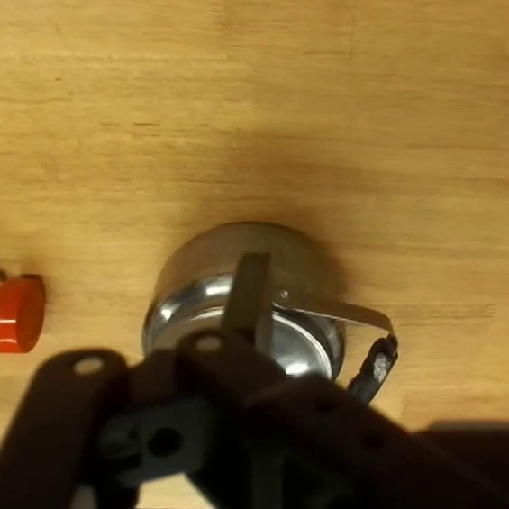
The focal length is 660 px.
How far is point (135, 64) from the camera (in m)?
0.34
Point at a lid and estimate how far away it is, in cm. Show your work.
Position in the image: (18, 297)
Edge pixels: (17, 277), (17, 352)
Size in pixels = 352 - 277 = 75 px
True size ≈ 4.3 cm
Depth = focal length · true size / size in pixels = 660 · 4.3 / 75 = 37.8 cm
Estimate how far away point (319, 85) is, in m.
0.34
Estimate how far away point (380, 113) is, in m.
0.35
